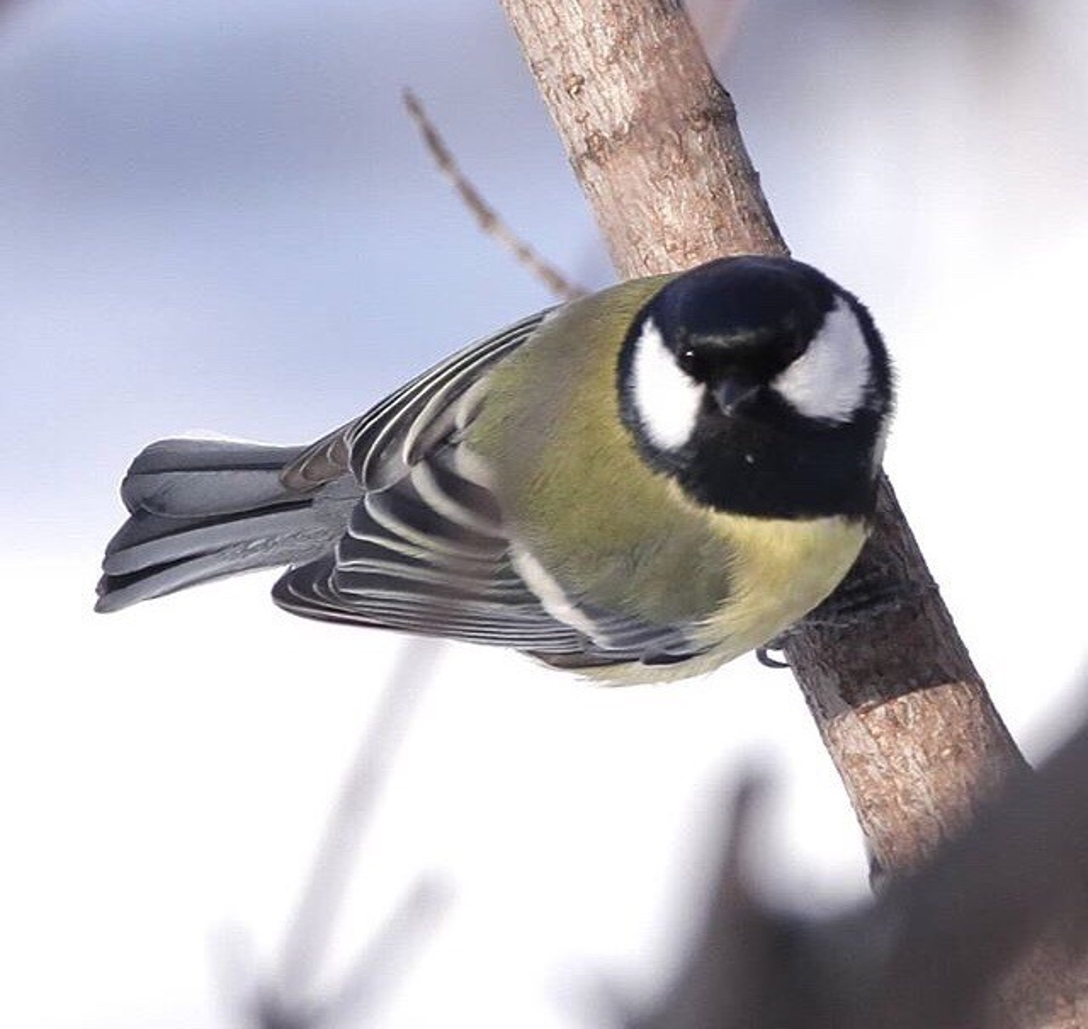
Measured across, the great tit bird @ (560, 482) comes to 5 cm.
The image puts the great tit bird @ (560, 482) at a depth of 36 cm.
